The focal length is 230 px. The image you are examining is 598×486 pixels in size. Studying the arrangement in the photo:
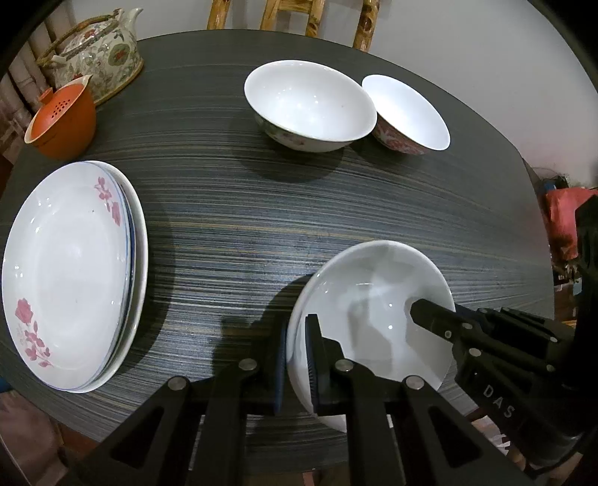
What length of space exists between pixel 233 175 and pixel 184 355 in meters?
0.146

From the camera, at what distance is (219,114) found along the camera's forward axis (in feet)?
0.619

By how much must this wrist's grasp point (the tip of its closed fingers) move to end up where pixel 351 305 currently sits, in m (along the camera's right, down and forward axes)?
(0.040, -0.001, 0.024)

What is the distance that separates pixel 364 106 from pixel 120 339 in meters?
0.255

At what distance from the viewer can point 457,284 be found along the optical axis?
205mm

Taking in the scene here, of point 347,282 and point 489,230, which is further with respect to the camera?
point 489,230

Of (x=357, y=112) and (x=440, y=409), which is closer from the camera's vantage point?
(x=440, y=409)

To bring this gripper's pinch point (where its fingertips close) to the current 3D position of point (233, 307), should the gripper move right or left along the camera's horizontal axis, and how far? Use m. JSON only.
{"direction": "left", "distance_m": 0.044}

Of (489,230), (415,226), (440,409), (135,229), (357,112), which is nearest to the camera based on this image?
(440,409)

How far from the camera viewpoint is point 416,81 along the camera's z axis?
0.300 metres

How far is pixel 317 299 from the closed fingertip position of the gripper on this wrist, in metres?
0.020

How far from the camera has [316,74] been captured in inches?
6.60

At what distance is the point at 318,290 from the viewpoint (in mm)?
141

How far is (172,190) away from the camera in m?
0.164

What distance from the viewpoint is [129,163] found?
159 mm

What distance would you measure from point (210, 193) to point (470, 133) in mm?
476

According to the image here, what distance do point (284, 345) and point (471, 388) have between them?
8.5 centimetres

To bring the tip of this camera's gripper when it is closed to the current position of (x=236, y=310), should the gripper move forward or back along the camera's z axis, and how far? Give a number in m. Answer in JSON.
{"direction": "forward", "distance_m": 0.025}

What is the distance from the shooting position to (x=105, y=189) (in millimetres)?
117

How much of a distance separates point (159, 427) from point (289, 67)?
255mm

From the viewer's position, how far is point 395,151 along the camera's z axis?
225 millimetres

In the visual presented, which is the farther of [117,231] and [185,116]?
[185,116]

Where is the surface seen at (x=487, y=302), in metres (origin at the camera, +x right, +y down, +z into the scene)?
(0.249, 0.058, 0.214)

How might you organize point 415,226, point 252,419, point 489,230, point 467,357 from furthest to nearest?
1. point 489,230
2. point 415,226
3. point 252,419
4. point 467,357

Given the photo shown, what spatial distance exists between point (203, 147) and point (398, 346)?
0.758 feet

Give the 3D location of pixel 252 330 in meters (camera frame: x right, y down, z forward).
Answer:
(-0.031, 0.052, 0.155)

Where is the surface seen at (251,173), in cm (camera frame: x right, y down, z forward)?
(-3.6, -7.0, 18.1)
